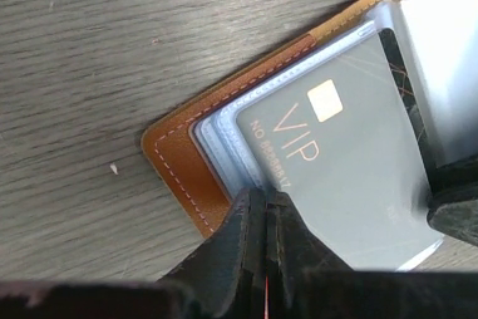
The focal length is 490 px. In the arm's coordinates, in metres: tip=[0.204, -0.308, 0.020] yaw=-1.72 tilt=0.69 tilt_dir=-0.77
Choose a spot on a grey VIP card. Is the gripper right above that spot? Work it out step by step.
Grey VIP card: pixel (343, 152)
Going straight down, the gripper lands at: (251, 190)
Error right in the image ≈ 0.026 m
Error up in the image ≈ 0.013 m
Image right, in the arm's axes = (cos(yaw), sin(yaw)) = (cos(-1.72), sin(-1.72)) = (-0.149, -0.989)
Image up, in the arm's axes = (-sin(yaw), cos(yaw)) = (0.989, -0.149)
Move = error right * image right + error up * image up = 0.026 * (-0.149, -0.989) + 0.013 * (0.989, -0.149) = (0.009, -0.028) m
Target = tip + move = (0.204, -0.308) + (0.009, -0.028) = (0.213, -0.336) m
Distance to move = sqrt(0.009^2 + (-0.028)^2) = 0.029 m
Lined up (within 0.02 m)? 0.029 >= 0.02, so no
